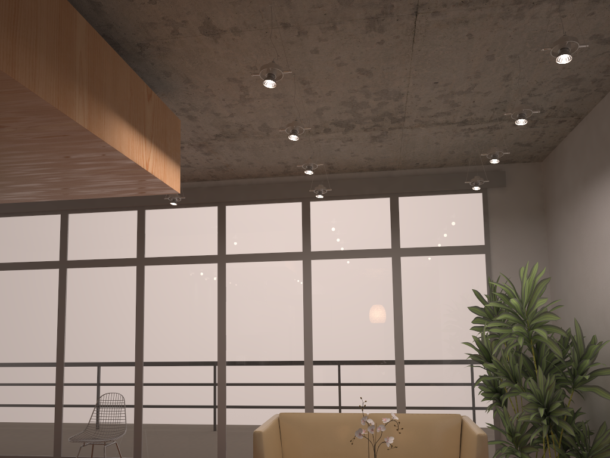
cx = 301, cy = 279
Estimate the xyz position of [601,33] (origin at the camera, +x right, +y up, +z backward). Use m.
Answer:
(1.89, 1.55, -3.30)

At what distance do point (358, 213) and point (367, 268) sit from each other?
0.64m

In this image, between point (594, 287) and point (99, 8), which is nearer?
point (99, 8)

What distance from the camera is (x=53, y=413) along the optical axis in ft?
20.9

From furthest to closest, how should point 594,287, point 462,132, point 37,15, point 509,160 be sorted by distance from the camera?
1. point 509,160
2. point 462,132
3. point 594,287
4. point 37,15

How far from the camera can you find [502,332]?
4192 millimetres

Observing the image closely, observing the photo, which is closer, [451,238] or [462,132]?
[462,132]

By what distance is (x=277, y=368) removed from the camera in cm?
603

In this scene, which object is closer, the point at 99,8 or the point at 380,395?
the point at 99,8

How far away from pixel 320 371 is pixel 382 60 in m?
3.48

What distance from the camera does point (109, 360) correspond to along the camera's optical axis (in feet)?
20.8

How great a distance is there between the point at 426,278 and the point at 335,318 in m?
1.11

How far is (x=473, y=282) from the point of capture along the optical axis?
19.0 ft

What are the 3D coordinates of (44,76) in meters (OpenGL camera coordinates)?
(-1.16, 0.92, -2.38)

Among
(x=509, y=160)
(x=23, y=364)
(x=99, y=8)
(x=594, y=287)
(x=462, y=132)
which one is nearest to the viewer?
(x=99, y=8)

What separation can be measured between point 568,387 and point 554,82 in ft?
8.91

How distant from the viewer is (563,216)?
17.1 ft

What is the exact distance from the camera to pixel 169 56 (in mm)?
3496

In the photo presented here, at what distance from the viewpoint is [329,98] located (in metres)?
4.16

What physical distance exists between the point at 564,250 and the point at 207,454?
4.42 m

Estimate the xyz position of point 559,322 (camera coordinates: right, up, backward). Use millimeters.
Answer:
(2662, -435, -5429)

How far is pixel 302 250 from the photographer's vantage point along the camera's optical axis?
611 cm

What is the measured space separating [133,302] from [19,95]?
13.9ft
